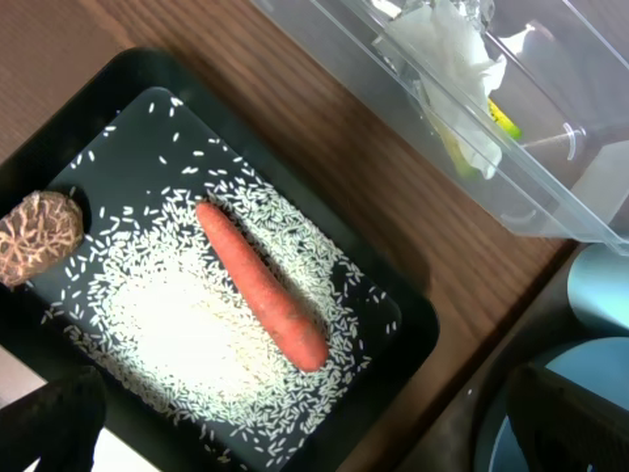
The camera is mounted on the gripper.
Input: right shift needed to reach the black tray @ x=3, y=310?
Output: No
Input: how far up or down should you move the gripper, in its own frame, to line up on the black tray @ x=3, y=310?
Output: Down 8.5cm
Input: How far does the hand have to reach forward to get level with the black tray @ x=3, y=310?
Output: 14.5cm
